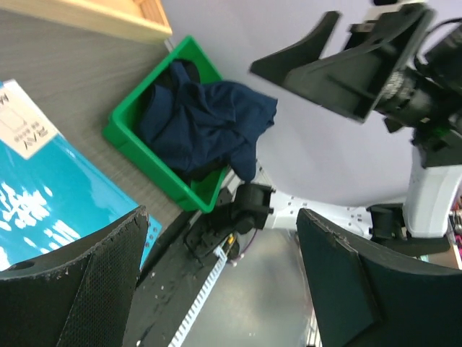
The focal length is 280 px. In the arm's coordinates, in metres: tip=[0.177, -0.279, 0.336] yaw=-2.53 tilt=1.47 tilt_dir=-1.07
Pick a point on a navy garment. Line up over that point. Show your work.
Navy garment: at (195, 124)
Where the gripper would land: (17, 284)
Gap right in the image ~ 0.161 m
Gap up in the image ~ 0.290 m
Image right, in the arm's axes = (cos(yaw), sin(yaw)) = (cos(-2.53), sin(-2.53)) = (-0.819, -0.574)
Image up, in the arm's axes = (-sin(yaw), cos(yaw)) = (0.574, -0.819)
Move = gap right * image right + gap up * image up = 0.161 * (-0.819, -0.574) + 0.290 * (0.574, -0.819) = (0.035, -0.330) m
New position = tip + move = (0.177, -0.279) + (0.035, -0.330) = (0.212, -0.609) m
Length of the move = sqrt(0.035**2 + (-0.330)**2) = 0.332 m
Lined up before the move (within 0.02 m)? 0.332 >= 0.02, so no
